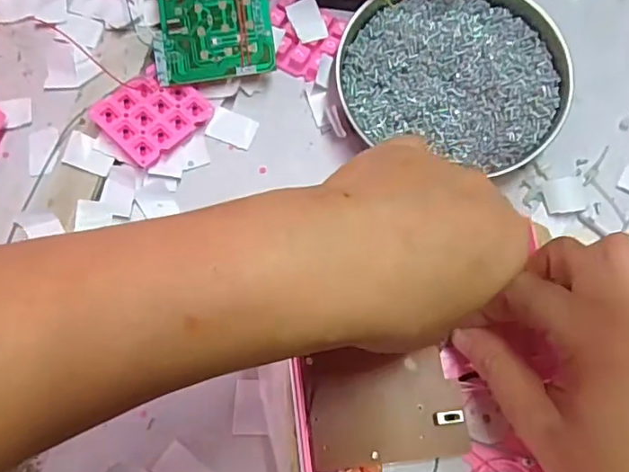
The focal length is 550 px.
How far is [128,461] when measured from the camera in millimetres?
291

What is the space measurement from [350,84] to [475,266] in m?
0.186

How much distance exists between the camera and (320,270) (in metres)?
0.165

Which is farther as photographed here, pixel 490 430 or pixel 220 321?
pixel 490 430

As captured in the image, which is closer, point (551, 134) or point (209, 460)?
point (209, 460)

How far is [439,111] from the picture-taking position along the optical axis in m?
0.342

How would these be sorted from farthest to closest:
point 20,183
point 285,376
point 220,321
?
1. point 20,183
2. point 285,376
3. point 220,321

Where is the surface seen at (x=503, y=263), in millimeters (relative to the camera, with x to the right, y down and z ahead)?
(68, 10, 204)

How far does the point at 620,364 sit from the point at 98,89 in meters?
0.318

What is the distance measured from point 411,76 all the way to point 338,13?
6.8cm

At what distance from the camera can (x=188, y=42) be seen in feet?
1.123

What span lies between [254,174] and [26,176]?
0.457 feet

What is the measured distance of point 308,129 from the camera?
0.352 meters

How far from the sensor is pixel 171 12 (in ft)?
1.124

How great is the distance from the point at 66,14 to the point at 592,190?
351mm

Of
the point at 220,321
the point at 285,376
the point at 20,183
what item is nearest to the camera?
the point at 220,321

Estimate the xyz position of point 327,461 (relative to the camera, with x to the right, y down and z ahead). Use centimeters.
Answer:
(0.6, 10.8, 26.0)

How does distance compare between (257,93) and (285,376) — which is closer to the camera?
(285,376)

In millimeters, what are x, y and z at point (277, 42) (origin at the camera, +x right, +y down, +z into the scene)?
(-24, -123, 355)

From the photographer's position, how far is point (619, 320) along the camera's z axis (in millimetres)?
215

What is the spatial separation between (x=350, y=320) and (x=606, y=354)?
0.106 metres

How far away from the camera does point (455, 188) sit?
20.7 cm

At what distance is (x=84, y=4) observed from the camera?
36.1cm
